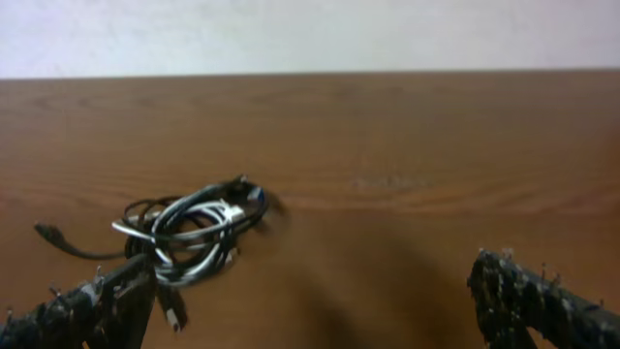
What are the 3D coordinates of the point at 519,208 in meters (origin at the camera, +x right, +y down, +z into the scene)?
(0.213, 0.036, 0.312)

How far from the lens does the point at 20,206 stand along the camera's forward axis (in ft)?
1.15

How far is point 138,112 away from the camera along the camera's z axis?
50.8 centimetres

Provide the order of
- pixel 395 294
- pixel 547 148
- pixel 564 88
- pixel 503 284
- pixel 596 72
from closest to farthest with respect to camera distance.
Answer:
pixel 503 284
pixel 395 294
pixel 547 148
pixel 564 88
pixel 596 72

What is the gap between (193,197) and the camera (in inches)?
11.83

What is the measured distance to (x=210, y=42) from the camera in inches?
22.09

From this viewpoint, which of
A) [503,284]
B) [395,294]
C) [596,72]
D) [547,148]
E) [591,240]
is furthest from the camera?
[596,72]

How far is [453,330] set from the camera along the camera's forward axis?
22.7 cm

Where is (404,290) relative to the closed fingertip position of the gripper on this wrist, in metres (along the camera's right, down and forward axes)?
(0.079, 0.060, 0.158)

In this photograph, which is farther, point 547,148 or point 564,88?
point 564,88

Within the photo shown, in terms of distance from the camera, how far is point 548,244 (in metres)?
0.28

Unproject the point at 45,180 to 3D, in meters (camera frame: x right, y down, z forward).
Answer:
(-0.325, 0.009, 0.386)

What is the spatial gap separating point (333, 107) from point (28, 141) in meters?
0.46

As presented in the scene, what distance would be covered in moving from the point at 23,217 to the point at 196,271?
0.23m

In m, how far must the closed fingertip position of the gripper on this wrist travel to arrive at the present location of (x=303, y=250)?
0.20

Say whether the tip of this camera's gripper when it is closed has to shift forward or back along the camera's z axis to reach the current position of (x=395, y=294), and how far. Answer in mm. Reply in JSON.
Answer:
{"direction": "forward", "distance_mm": 157}

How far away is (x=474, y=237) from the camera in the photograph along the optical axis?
11.39 inches

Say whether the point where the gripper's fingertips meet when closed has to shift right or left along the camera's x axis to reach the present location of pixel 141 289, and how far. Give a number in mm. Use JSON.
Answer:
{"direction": "left", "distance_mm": 46}

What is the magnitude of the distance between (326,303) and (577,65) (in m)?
0.63

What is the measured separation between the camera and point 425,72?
57.8 cm

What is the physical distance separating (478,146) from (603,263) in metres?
0.17

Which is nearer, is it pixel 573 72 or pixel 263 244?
pixel 263 244

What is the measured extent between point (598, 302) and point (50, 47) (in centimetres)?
84.3

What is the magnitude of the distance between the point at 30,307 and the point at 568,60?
0.81 meters

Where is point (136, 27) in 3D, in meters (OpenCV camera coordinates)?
(-0.301, -0.256, 0.548)

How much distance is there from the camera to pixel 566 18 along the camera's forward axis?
0.51 metres

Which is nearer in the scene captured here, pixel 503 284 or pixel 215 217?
pixel 503 284
